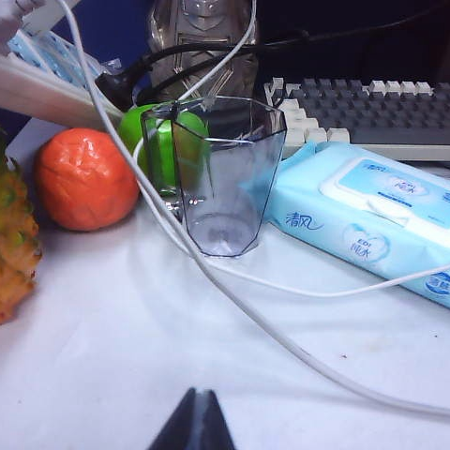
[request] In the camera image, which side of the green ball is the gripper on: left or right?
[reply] right
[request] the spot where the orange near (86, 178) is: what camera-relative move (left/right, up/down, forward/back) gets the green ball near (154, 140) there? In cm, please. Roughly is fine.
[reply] left: 4 cm, down: 3 cm, back: 2 cm
